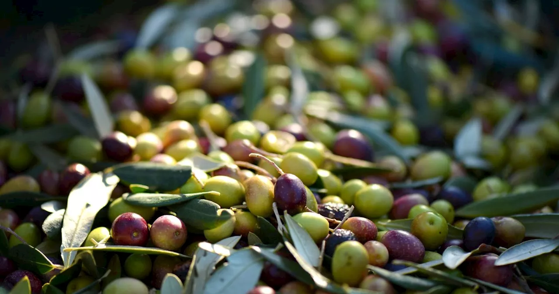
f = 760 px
The distance from the camera to the green olive leaf at pixel x=125, y=250 comes out to 347 millimeters.
When the thin stem at pixel x=255, y=168 and the small green fruit at pixel x=350, y=262 are compared by camera distance, the farther is the thin stem.
Pixel x=161, y=146 lies at roughly 440 millimeters from the camera.
